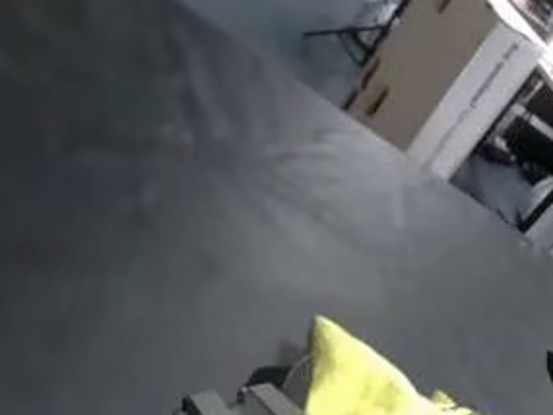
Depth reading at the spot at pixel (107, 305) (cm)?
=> 29.6 cm
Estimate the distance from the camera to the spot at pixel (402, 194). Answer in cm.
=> 54.3 cm
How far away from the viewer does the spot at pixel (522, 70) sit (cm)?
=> 118.2 cm
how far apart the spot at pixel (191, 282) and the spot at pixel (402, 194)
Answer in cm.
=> 26.3 cm
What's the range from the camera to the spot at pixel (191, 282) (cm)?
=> 33.3 cm
